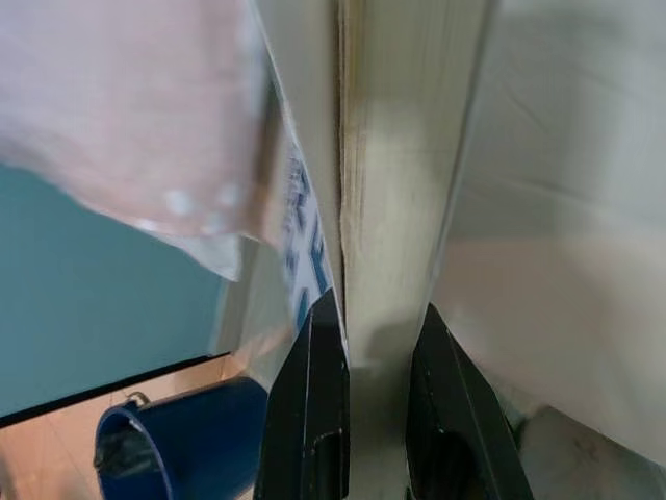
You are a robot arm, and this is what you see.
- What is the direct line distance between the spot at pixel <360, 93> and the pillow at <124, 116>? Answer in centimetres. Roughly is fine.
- roughly 22 centimetres
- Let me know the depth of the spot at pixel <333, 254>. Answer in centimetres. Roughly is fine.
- roughly 7 centimetres
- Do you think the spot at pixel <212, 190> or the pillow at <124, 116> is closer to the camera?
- the pillow at <124, 116>
